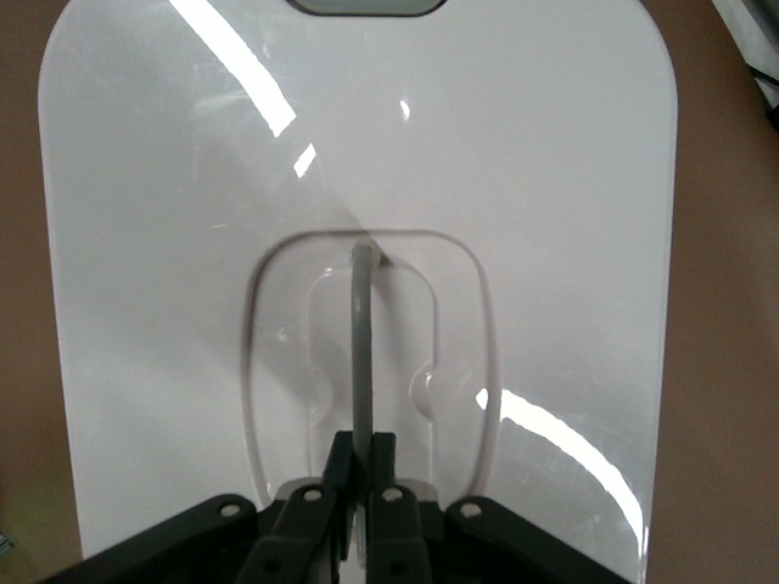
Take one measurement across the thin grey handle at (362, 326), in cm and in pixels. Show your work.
Real size ≈ 6.9 cm
Opposite edges: (359, 462), (365, 242)
Size in the image = √((365 − 359)² + (462 − 242)²) = 220 px
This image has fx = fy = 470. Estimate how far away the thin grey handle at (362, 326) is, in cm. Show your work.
Distance = focal length × real size / size in the image = 470 × 6.9 / 220 = 14.7 cm
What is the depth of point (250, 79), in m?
0.153
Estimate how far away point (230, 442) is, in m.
0.162
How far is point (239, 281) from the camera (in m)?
0.166
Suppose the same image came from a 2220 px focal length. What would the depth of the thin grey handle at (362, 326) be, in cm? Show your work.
Distance = focal length × real size / size in the image = 2220 × 6.9 / 220 = 69.6 cm
